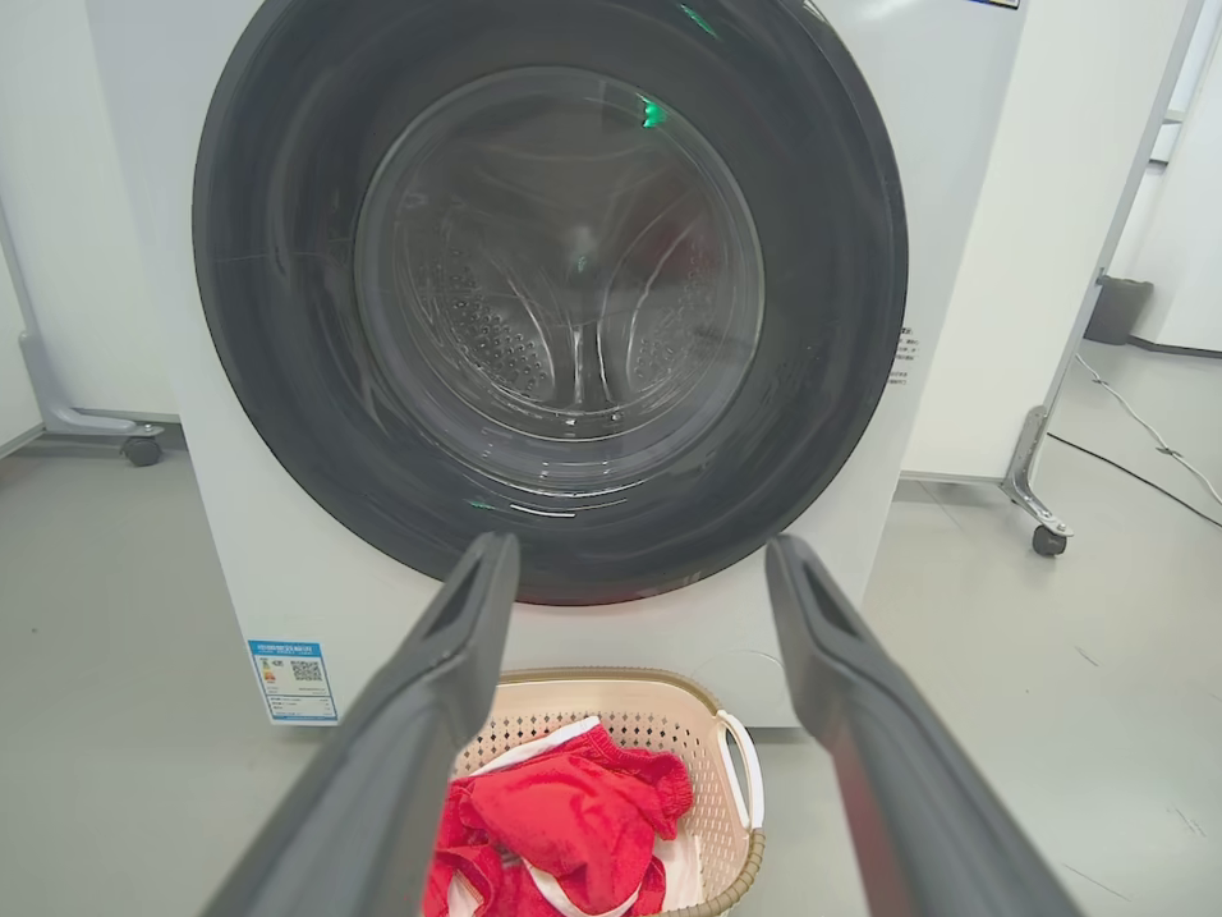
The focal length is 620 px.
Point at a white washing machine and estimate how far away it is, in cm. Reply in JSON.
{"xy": [552, 273], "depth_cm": 45.6}
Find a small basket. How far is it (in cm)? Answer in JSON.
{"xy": [660, 714], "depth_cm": 55.6}
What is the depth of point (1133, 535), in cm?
122.4
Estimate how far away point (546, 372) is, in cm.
49.1
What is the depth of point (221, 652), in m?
0.692
